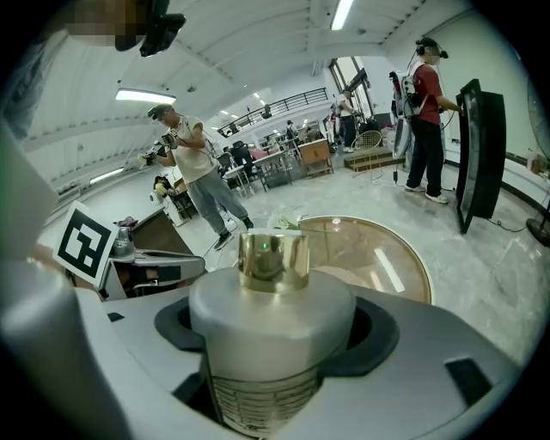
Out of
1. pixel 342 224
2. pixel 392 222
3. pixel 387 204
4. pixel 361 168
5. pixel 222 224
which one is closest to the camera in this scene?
pixel 342 224

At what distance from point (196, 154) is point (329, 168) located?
2491 mm

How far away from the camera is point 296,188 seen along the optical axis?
2449 mm

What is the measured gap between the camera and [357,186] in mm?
1667

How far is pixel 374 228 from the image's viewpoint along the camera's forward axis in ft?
1.274

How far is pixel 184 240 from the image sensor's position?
7.397ft

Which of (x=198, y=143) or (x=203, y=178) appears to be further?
(x=203, y=178)

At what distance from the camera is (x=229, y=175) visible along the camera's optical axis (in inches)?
112.93

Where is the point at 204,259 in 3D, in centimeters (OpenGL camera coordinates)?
(-83.4, -52.4, -145.2)

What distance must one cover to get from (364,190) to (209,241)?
233.5 centimetres

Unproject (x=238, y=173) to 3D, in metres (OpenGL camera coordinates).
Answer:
(-0.828, 1.056, -2.999)

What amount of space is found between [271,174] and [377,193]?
2.363 metres

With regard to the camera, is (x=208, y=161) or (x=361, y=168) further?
(x=361, y=168)

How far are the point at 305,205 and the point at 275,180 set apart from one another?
1.633 m

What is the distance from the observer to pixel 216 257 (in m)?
1.395

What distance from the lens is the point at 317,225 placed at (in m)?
0.528

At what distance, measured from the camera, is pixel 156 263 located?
0.123m

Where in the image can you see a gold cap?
[273, 259]
